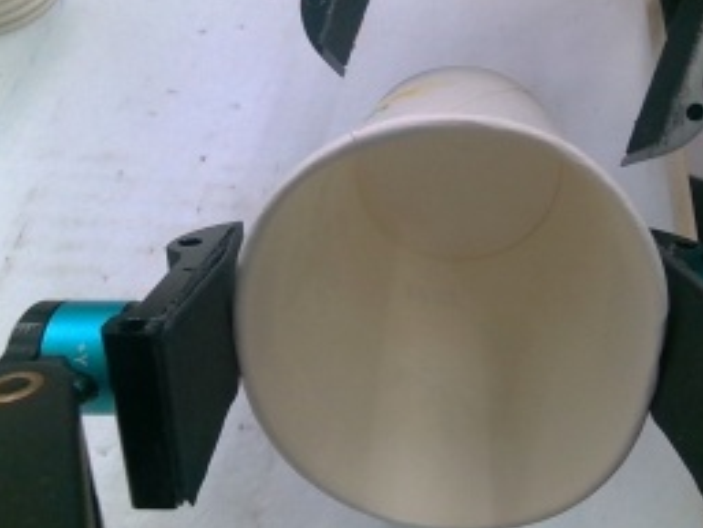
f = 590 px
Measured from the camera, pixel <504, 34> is 0.29 m away.
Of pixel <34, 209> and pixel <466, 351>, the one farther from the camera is pixel <34, 209>.
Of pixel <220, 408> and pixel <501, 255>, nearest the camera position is pixel <220, 408>.
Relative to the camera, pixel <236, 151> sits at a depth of 0.26 m.
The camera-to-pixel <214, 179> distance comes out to 0.25 m.
